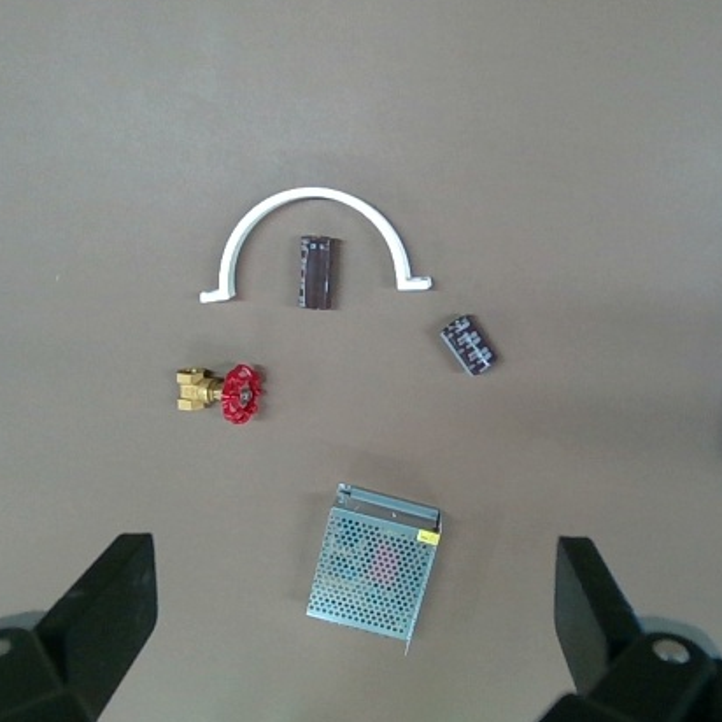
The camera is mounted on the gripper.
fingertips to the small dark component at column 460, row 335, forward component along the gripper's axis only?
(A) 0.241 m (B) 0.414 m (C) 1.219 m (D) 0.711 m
B

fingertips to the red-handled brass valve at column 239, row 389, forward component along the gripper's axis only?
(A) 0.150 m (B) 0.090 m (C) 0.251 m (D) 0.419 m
D

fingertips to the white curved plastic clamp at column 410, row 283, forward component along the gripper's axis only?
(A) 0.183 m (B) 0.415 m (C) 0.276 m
B

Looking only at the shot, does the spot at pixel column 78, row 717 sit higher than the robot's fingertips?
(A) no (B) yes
A

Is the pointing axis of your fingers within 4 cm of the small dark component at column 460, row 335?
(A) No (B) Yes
A

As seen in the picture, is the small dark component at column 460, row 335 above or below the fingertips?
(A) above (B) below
A

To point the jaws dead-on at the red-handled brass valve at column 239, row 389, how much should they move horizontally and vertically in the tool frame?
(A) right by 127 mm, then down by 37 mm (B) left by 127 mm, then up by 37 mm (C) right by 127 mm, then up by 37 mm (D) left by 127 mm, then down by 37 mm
D

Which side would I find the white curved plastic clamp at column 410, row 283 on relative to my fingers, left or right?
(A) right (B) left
A

